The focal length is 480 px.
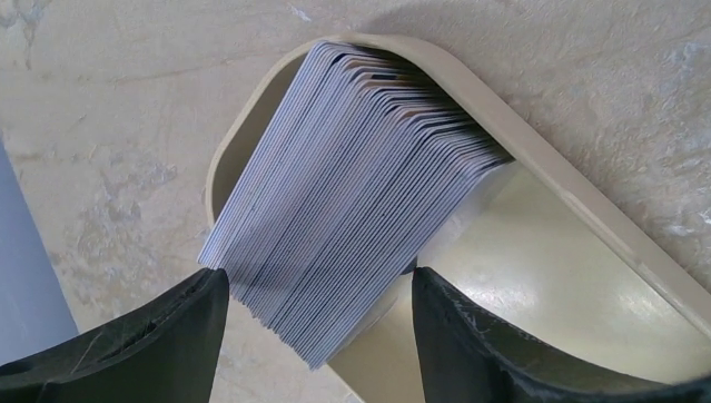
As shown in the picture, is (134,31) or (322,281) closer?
(322,281)

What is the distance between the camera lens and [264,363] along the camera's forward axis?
244mm

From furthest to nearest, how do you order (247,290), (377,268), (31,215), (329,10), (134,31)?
(31,215) > (134,31) > (329,10) > (247,290) > (377,268)

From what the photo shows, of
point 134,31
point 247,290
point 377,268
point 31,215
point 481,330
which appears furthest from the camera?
point 31,215

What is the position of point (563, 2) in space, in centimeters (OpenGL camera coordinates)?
(6.3, 6.0, -14.4)

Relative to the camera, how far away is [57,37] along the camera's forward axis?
0.227 m

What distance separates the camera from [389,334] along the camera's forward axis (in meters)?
0.200

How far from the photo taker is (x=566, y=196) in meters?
0.121

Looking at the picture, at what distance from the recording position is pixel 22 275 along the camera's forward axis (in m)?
0.308

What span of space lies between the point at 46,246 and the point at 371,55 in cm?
25.7

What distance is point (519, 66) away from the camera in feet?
0.507

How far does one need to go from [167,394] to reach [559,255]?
0.133 m

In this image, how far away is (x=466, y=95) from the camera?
0.405ft

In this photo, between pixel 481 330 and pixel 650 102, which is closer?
pixel 481 330

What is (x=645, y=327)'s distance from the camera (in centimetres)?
16.5

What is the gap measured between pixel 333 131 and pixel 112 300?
0.219m

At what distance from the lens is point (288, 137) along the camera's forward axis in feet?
0.427

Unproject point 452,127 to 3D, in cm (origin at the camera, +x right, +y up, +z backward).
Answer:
(2.5, 1.9, -12.5)

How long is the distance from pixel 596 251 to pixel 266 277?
4.36 inches

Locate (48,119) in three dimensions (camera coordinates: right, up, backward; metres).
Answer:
(-0.164, 0.044, -0.248)

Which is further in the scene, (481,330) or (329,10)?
(329,10)

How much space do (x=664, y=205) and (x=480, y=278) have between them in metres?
0.065
